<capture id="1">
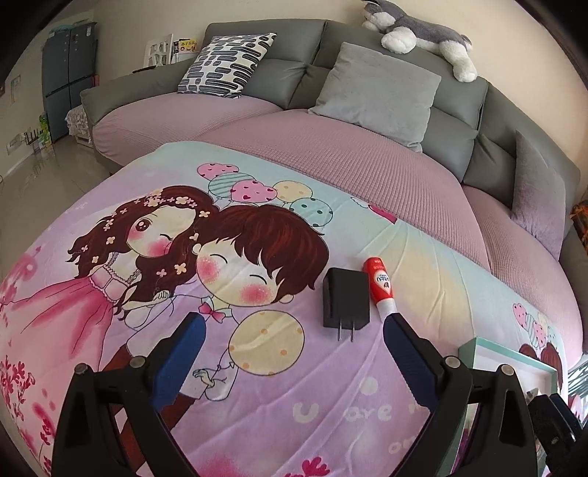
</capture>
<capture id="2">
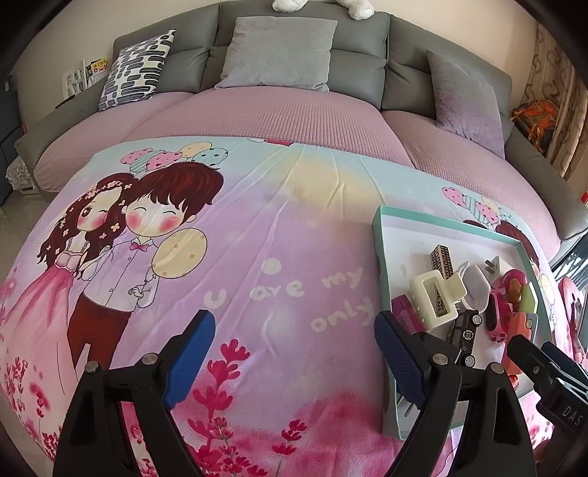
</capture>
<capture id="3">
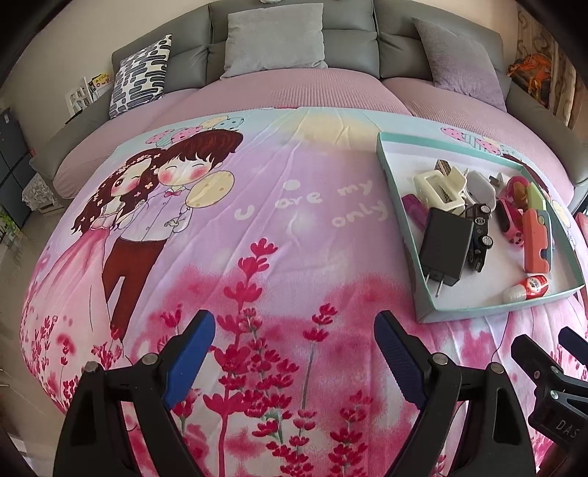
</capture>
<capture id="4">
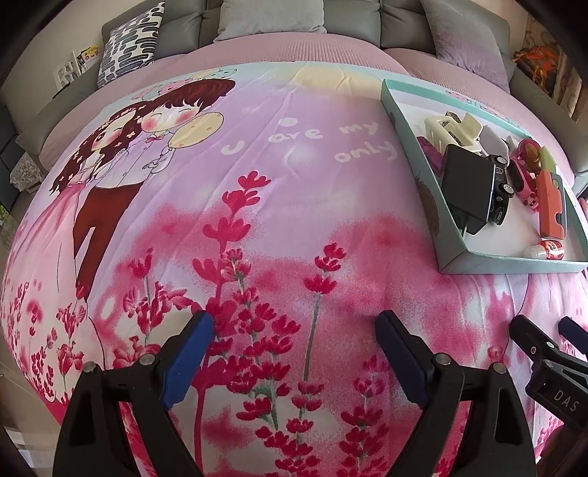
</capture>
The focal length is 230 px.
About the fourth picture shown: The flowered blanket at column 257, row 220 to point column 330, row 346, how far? About 8.6 cm.
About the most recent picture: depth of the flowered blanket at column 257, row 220 The camera is 14.0 cm from the flowered blanket at column 257, row 220.
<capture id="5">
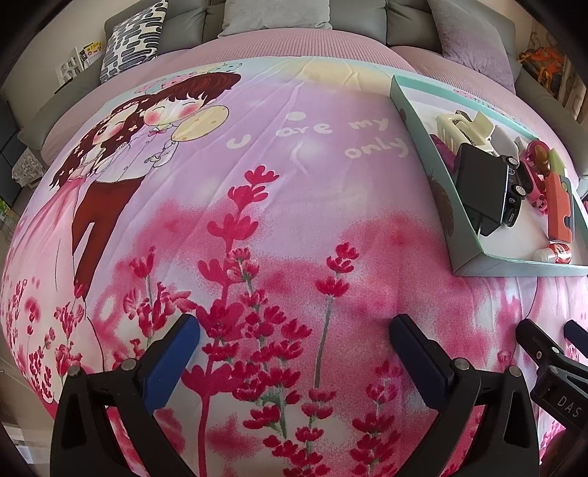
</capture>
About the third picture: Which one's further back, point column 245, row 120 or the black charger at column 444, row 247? That's point column 245, row 120.
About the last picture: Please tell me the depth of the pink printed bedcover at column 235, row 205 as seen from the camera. 13.7 cm from the camera.
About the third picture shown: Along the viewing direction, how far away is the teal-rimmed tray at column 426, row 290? 13.0 cm.
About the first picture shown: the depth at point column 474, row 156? 63.6 cm.
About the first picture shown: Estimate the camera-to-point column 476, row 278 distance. Approximately 27.6 cm.
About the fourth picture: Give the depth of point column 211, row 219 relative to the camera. It's roughly 14.1 cm from the lens.
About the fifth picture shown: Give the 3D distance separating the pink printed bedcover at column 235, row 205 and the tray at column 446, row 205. That's roughly 13.5 cm.
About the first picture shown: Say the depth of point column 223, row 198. Close to 28.4 cm.
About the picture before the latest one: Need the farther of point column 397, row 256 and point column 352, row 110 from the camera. Point column 352, row 110 is further away.
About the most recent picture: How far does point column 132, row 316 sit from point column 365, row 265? About 13.8 cm.
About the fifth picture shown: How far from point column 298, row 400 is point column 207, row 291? I'd say 7.2 cm.
